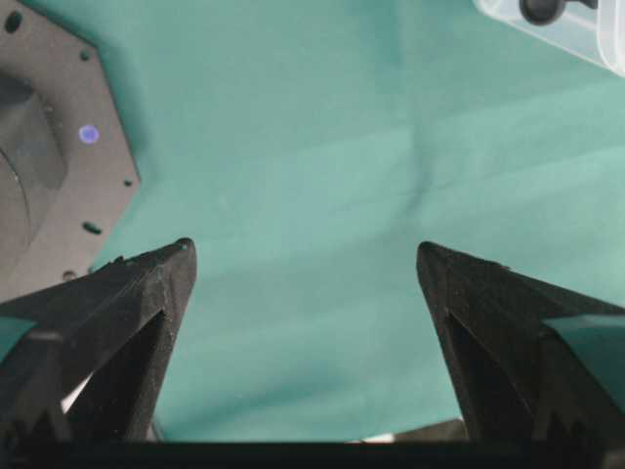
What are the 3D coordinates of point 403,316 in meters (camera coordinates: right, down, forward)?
(0.079, 0.067, 0.484)

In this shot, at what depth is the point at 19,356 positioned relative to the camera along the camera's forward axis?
0.300ft

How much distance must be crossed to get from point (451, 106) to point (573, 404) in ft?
1.123

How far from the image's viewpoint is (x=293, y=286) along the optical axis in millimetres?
457

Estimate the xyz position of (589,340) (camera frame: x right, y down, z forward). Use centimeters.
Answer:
(4.3, 1.7, 9.3)

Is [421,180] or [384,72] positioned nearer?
[384,72]

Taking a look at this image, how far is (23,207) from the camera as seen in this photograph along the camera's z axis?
349 mm

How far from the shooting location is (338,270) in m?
0.456

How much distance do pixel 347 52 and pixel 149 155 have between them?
0.140 metres

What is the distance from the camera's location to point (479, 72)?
0.400 m

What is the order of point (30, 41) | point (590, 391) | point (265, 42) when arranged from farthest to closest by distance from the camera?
point (265, 42) → point (30, 41) → point (590, 391)

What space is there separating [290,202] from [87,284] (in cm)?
30.6

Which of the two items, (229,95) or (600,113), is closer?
(229,95)

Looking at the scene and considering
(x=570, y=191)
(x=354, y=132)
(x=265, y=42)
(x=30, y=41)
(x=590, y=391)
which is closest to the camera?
(x=590, y=391)

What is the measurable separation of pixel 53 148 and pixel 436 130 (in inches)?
9.63

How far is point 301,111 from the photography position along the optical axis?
0.396 m

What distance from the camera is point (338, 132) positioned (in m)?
0.406

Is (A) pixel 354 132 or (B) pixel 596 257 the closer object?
(A) pixel 354 132

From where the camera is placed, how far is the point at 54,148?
1.242ft

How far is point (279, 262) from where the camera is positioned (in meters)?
0.445

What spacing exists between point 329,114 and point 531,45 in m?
0.137

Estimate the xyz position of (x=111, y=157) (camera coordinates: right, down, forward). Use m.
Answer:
(-0.116, -0.044, 0.379)

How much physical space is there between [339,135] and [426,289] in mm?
261
